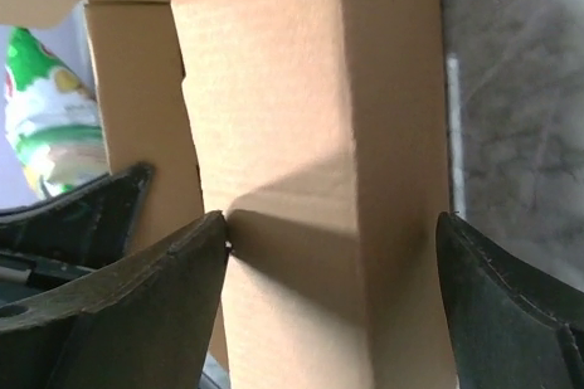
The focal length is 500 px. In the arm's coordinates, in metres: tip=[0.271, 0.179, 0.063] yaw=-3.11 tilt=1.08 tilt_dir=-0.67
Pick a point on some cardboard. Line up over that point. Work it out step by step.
Cardboard: pixel (306, 0)
Spot straight below the gripper: (330, 223)
Offset right in the image ≈ 0.011 m (measured in the arm's xy plane; from this camera angle, the point appears left of the landing spot)
Offset up in the image ≈ 0.064 m
Image right, in the arm's axes = (cos(yaw), sin(yaw)) = (cos(-3.11), sin(-3.11)) = (-1.000, -0.032)
Image up, in the arm's axes = (-sin(yaw), cos(yaw)) = (0.032, -1.000)
Move = offset right × image right + offset up × image up = 0.011 × (-1.000, -0.032) + 0.064 × (0.032, -1.000) = (-0.009, -0.064) m
New position = tip + move = (0.271, 0.179) + (-0.009, -0.064) = (0.262, 0.115) m
Distance to move = √((-0.009)² + (-0.064)²) = 0.065 m
Lined up before moving (within 0.02 m)? 0.065 ≥ 0.02, so no
